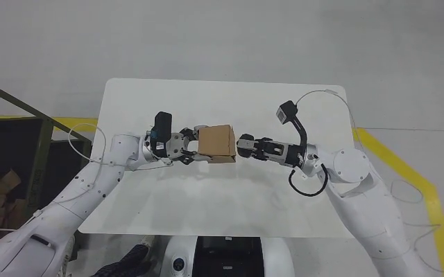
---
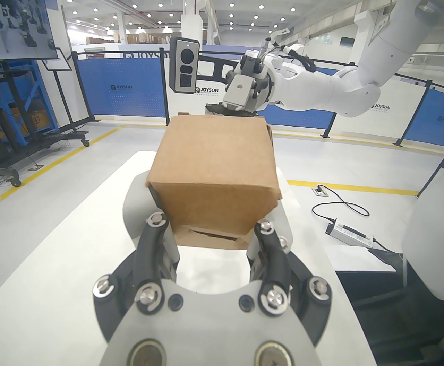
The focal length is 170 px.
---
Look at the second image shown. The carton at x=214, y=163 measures 6.9 centimeters across.
